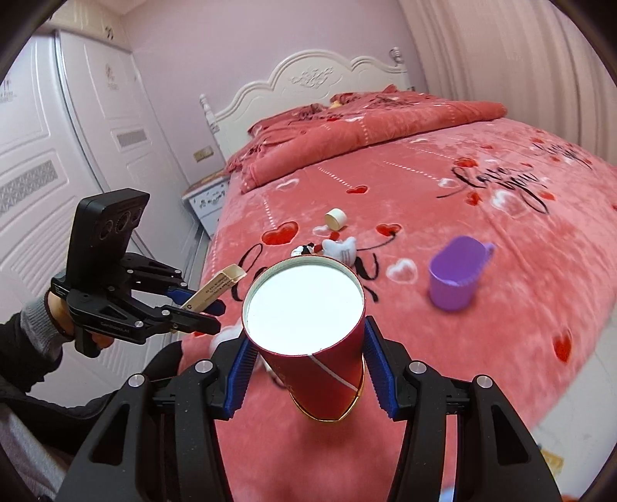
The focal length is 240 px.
Say the depth of the spot at pixel (462, 268). 23.0 centimeters
In terms of distance to the camera, which is greater: the spot at pixel (482, 156) or the spot at pixel (199, 382)? the spot at pixel (482, 156)
the depth at the spot at pixel (219, 168)? 189.1 centimeters
